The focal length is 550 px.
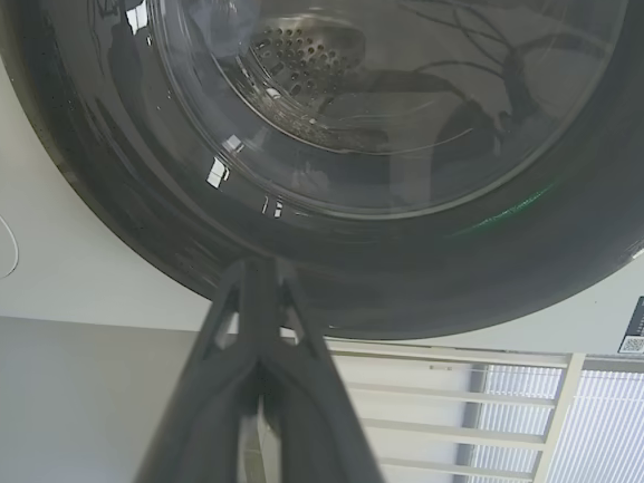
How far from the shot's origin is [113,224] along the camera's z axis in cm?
39.8

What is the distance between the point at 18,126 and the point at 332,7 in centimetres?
26.1

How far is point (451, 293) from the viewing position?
1.335 feet

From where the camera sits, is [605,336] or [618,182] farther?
[605,336]

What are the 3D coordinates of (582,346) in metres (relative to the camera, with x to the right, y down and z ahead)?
(0.217, 0.087, 0.487)

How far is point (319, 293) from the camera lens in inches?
16.29

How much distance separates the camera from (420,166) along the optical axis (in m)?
0.389

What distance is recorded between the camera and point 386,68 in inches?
14.24

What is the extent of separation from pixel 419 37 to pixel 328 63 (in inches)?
2.42

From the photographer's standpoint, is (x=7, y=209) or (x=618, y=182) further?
(x=7, y=209)

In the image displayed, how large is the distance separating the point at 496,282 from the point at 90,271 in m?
0.345

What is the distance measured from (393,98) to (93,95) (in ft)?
0.662

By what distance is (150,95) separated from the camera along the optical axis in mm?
351

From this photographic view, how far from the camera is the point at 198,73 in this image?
36.2 cm

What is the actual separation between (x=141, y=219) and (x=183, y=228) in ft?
0.103

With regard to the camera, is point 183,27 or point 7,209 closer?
point 183,27

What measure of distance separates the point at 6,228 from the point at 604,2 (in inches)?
19.26

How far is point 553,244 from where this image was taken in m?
0.381

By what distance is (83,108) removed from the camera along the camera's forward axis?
1.103ft

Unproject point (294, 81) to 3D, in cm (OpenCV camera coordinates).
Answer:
(-1.9, -11.1, 37.1)

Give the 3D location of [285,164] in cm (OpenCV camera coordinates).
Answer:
(-2.7, -5.6, 39.6)
